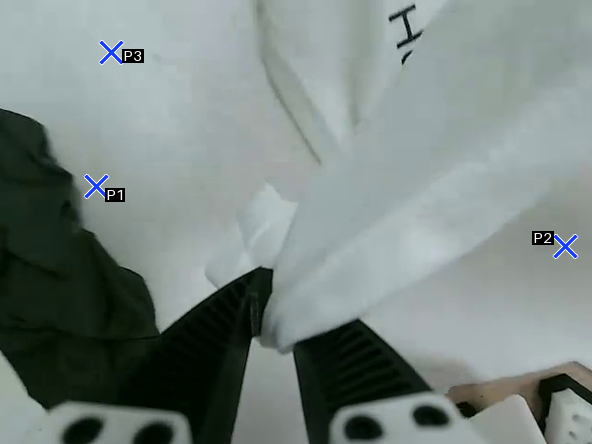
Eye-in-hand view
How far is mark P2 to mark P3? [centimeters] Around 28.3 centimeters.
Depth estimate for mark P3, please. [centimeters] I'd say 26.2 centimeters.
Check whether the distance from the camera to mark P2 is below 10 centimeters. nope
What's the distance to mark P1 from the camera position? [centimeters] 27.6 centimeters from the camera.
